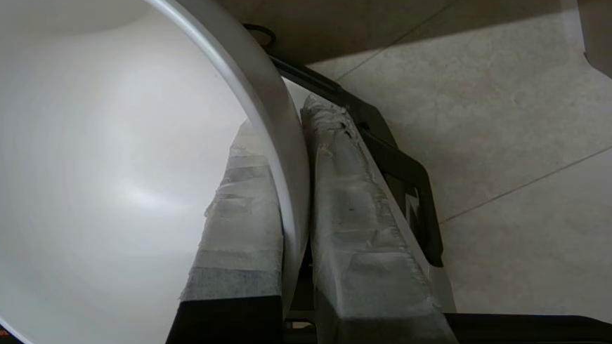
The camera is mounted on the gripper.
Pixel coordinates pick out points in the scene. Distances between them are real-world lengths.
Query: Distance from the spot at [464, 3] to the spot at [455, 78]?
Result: 121 millimeters.
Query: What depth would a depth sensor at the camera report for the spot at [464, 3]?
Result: 728 millimeters.
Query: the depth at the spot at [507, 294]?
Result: 944 millimeters.
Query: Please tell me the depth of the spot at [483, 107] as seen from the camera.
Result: 793 millimeters.
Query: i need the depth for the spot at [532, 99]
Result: 772 millimeters.
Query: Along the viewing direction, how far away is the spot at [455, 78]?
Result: 782 millimeters.
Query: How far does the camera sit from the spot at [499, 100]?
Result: 783 millimeters.
